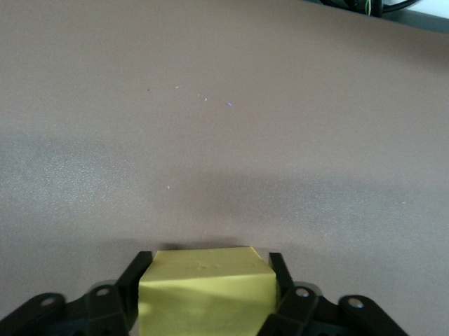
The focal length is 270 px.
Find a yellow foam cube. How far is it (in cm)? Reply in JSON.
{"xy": [217, 292], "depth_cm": 12.0}
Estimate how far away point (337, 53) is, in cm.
20.0
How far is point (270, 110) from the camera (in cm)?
19.2
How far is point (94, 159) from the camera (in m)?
0.18
